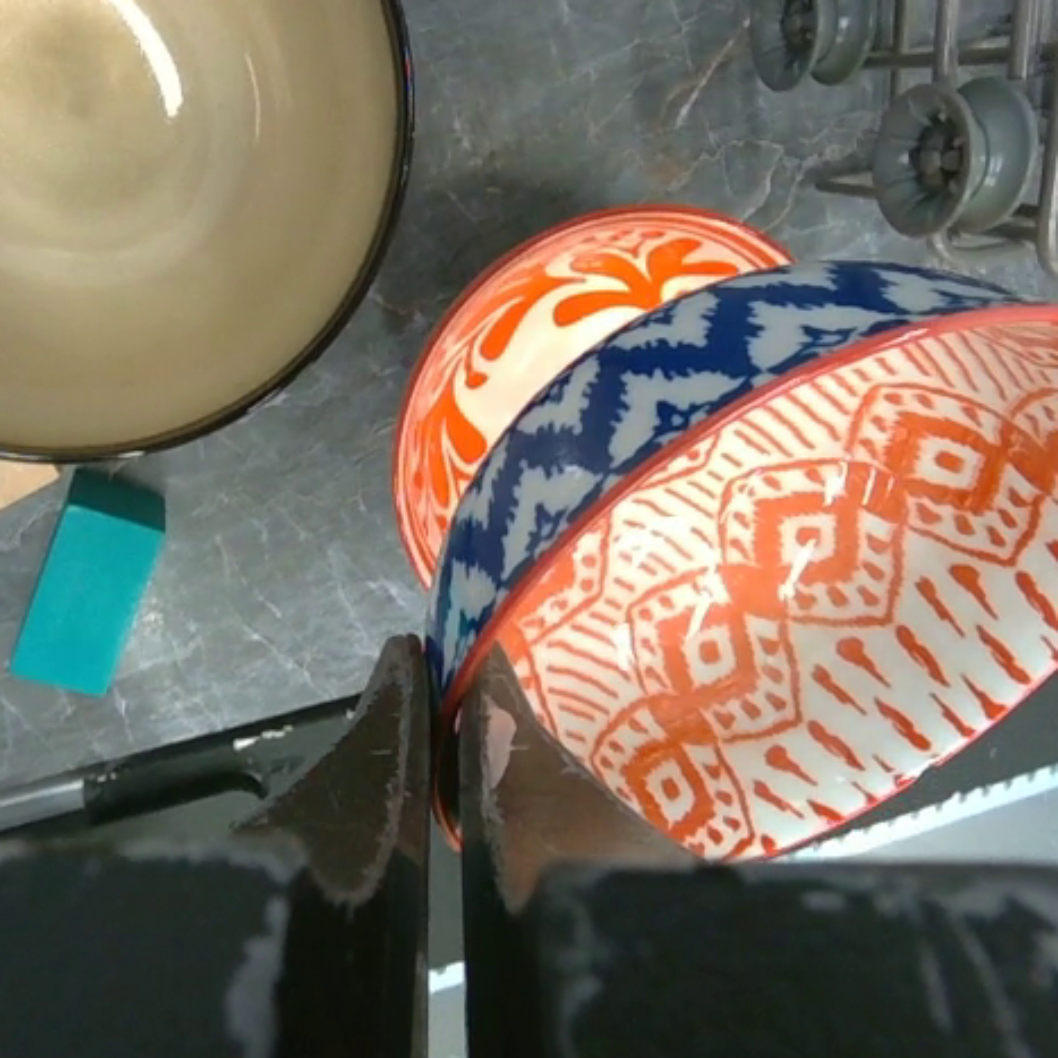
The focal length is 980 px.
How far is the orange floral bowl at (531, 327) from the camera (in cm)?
21.1
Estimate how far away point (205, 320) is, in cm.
21.0
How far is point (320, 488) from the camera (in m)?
0.276
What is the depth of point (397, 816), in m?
0.081
